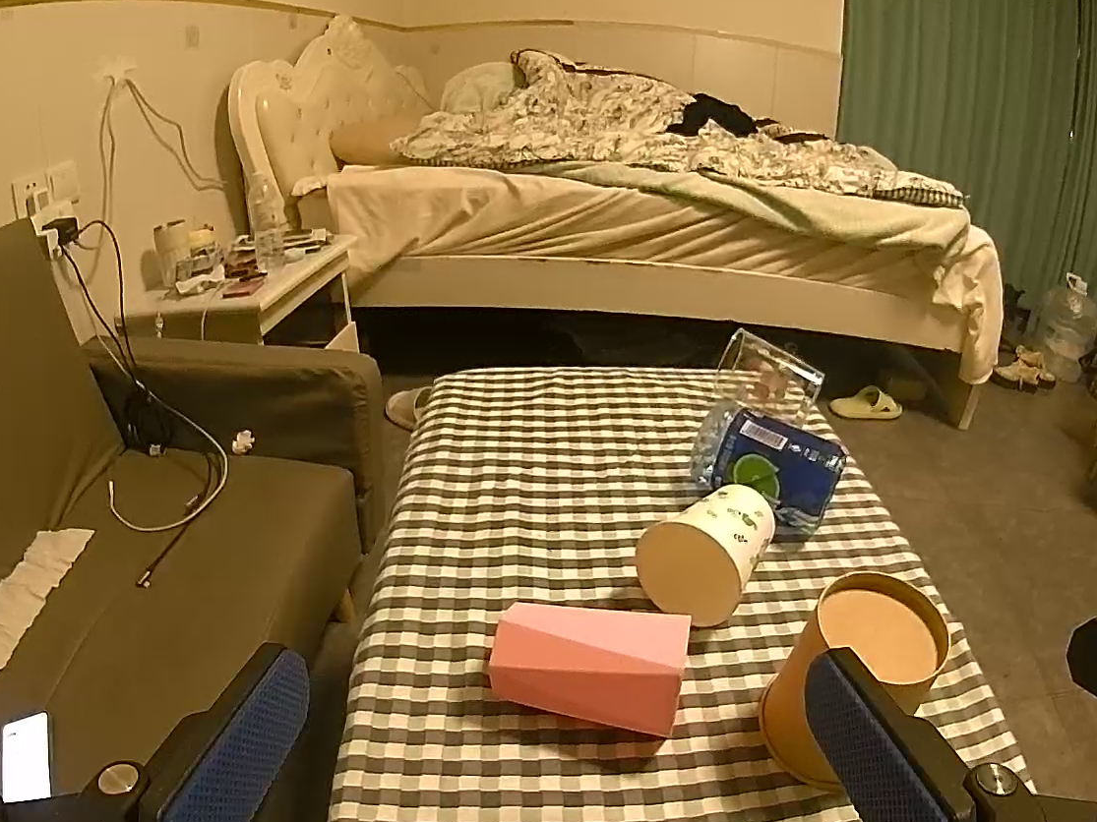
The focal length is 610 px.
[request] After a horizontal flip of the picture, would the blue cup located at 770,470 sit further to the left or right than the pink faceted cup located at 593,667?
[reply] left
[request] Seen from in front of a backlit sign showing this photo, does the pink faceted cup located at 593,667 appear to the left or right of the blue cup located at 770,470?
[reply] left
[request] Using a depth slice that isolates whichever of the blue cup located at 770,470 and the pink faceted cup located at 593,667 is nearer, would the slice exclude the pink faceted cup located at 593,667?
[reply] no
